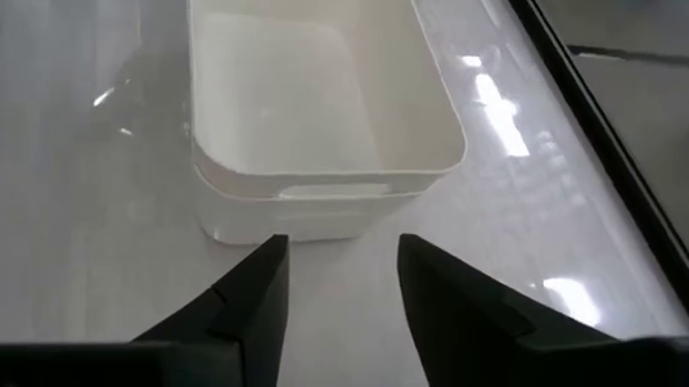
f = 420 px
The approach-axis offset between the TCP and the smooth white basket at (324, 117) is 9 in.
